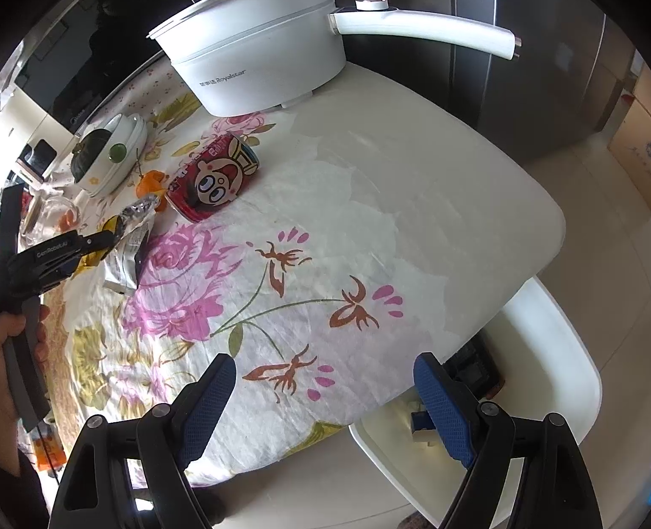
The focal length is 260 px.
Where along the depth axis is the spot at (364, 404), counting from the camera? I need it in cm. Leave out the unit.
14.7
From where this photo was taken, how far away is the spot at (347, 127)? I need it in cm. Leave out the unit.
24.1
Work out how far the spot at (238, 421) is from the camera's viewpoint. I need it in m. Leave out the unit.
0.158
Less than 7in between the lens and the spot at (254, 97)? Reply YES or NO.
NO
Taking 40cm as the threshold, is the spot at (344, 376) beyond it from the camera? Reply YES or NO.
NO
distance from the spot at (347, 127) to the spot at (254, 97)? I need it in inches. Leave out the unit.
4.7
